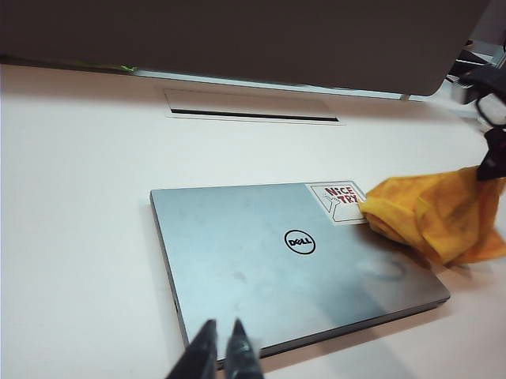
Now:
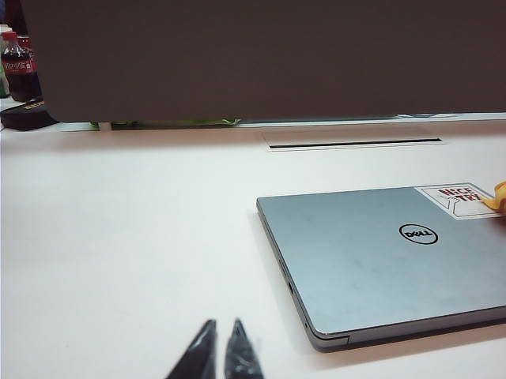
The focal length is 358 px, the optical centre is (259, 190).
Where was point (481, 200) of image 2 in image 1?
[357, 202]
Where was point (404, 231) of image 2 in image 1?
[288, 239]
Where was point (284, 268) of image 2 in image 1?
[171, 282]
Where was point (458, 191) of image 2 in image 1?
[341, 191]
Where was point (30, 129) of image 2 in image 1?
out of view
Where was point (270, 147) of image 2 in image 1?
[172, 111]
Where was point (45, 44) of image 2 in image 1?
out of view
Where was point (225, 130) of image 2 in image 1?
[121, 78]
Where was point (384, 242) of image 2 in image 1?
[269, 251]
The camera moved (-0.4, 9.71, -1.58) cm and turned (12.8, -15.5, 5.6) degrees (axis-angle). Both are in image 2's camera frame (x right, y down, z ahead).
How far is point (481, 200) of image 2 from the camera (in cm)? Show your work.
Match in image 1: (357, 202)
Lens distortion: small
With the camera's turn undone = (357, 202) rotated by (-12.8, 15.5, -5.6) degrees = (483, 275)
Shift in y = 275 − 200 = 75 px
Pixels from centre = 275 − 190 = 85 px
Depth = (focal length × move down − pixels from centre × move ahead) ÷ shift = (358 × 9.71 − 85 × (-1.58)) ÷ 75 = (3476.18 − (-134.3)) ÷ 75 = 3610.48 ÷ 75 = 48.1 cm
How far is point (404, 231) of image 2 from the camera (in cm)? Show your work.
Match in image 1: (288, 239)
Lens distortion: small
With the camera's turn undone = (288, 239) rotated by (-12.8, 15.5, -5.6) degrees = (405, 322)
Shift in y = 322 − 231 = 91 px
Pixels from centre = 322 − 190 = 132 px
Depth = (focal length × move down − pixels from centre × move ahead) ÷ shift = (358 × 9.71 − 132 × (-1.58)) ÷ 91 = (3476.18 − (-208.56)) ÷ 91 = 3684.74 ÷ 91 = 40.5 cm
